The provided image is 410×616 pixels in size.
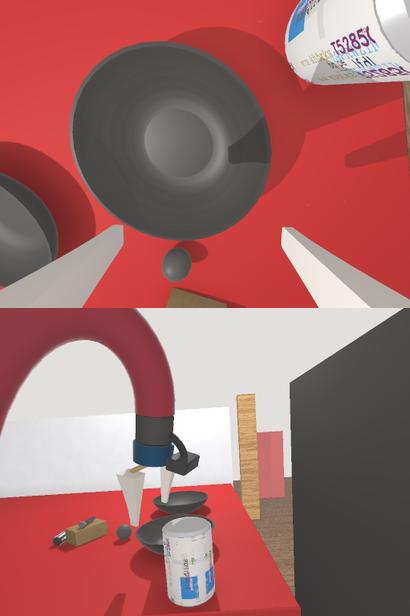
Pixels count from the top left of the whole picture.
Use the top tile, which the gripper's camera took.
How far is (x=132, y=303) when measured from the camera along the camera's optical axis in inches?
11.75

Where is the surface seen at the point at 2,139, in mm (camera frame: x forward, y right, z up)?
(227, -251, 18)

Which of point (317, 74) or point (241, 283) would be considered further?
point (241, 283)

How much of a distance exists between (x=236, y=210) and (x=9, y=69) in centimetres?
27.8

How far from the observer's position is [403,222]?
0.624 ft

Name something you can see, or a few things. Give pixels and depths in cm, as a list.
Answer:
- can (350, 41): 7.6 cm
- ball (176, 264): 21.3 cm
- bowl (170, 140): 19.2 cm

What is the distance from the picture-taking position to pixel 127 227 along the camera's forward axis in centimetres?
24.6

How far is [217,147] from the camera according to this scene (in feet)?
0.61

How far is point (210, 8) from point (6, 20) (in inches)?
7.91

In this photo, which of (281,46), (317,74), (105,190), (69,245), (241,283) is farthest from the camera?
(69,245)

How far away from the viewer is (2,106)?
212mm

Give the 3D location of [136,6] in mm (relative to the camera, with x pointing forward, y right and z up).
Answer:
(160, -60, 128)

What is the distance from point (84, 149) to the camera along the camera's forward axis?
0.17 m

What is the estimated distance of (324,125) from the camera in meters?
0.17

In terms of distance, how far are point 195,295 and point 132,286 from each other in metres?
0.10

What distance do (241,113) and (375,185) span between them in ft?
0.51

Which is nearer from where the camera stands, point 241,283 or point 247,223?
point 247,223

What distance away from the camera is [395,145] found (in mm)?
167
